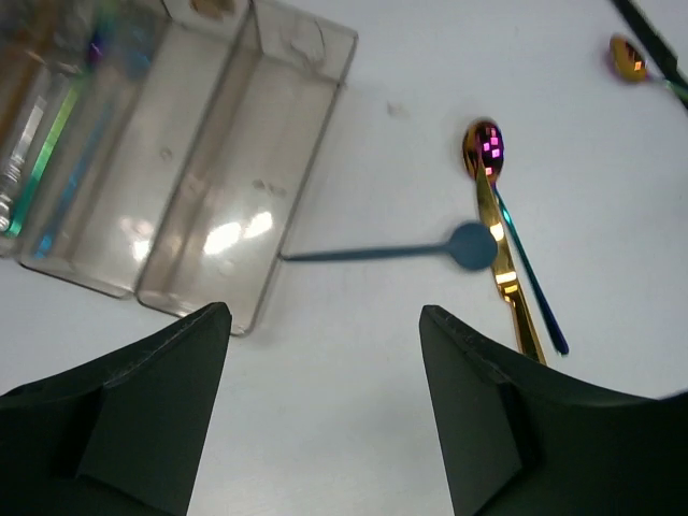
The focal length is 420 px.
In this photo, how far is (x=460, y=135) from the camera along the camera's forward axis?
36.0 centimetres

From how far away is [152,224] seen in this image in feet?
1.073

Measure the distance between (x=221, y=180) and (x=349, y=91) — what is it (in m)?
0.131

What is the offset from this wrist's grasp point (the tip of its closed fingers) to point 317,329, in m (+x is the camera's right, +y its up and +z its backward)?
(-0.012, -0.034, -0.182)

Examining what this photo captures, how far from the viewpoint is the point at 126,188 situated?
0.328 meters

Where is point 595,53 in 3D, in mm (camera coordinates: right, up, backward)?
(235, 195, -382)

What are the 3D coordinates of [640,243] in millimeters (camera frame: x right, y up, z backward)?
(264, 19, -365)

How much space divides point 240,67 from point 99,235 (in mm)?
177

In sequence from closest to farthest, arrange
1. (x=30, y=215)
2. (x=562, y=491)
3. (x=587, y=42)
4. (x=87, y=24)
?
(x=562, y=491)
(x=30, y=215)
(x=87, y=24)
(x=587, y=42)

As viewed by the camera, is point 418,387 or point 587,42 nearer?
point 418,387

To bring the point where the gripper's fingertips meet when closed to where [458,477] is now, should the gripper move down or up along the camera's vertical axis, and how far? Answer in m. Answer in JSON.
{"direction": "down", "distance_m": 0.036}

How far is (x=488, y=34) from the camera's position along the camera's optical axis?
37.4cm

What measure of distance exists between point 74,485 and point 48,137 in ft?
1.138

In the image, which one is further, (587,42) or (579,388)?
(587,42)

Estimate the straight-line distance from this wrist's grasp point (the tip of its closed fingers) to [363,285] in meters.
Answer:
0.191

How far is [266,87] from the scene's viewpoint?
0.348m

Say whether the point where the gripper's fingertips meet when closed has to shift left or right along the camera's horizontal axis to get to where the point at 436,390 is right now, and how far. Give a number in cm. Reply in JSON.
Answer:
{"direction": "right", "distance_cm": 3.5}

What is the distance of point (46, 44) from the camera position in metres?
0.334

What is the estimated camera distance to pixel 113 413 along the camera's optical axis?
0.076m

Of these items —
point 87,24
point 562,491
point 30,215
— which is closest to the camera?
point 562,491

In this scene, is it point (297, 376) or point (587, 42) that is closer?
point (297, 376)

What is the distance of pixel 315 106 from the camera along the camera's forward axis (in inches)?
13.77

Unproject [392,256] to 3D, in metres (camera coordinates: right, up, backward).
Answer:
(0.043, 0.007, -0.343)

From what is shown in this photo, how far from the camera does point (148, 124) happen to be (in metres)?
0.335

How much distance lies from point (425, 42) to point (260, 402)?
0.334 meters

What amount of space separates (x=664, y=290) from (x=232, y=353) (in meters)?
0.371

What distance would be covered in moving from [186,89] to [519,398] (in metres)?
0.354
